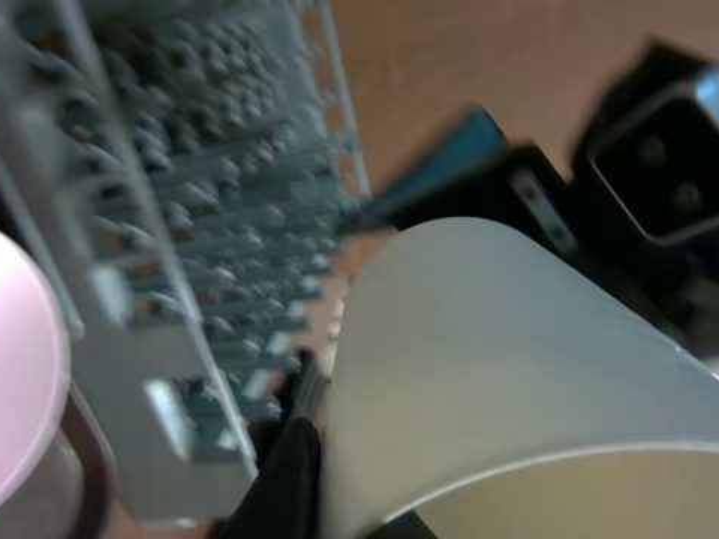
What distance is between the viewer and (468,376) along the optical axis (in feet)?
0.20

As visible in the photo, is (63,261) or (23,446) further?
(63,261)

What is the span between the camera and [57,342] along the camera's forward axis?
209mm

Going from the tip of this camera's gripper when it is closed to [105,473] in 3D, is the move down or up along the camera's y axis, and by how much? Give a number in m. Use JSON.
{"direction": "down", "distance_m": 0.088}

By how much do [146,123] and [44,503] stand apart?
266 millimetres

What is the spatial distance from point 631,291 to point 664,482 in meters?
0.13

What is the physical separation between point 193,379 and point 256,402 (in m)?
0.12

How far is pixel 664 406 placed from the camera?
0.05m

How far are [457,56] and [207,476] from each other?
0.72m

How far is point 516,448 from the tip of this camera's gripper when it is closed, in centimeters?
5.4

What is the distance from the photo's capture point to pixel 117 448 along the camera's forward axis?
280 mm

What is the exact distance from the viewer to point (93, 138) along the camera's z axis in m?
0.20

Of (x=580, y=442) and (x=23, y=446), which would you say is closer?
(x=580, y=442)

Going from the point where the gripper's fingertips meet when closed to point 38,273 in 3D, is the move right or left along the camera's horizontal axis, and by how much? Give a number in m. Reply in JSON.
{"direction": "left", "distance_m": 0.134}

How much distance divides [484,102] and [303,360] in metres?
0.51

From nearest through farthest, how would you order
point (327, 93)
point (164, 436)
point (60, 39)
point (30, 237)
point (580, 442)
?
point (580, 442) < point (60, 39) < point (30, 237) < point (164, 436) < point (327, 93)

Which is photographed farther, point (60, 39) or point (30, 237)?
point (30, 237)

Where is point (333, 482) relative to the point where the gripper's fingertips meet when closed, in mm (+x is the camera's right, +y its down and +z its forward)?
(6, -5, -30)

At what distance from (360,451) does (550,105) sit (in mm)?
844

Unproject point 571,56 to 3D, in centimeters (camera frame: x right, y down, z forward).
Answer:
(31.9, -32.4, 76.3)

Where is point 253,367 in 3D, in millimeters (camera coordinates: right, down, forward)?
(-92, 85, 417)

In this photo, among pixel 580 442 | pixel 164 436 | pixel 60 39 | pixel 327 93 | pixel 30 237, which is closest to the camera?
pixel 580 442

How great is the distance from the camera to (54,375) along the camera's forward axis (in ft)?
0.68

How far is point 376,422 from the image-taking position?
6.4cm

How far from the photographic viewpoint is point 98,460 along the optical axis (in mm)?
274

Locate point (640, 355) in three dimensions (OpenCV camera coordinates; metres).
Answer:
(0.034, 0.010, 0.062)

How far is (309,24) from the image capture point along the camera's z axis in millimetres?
594
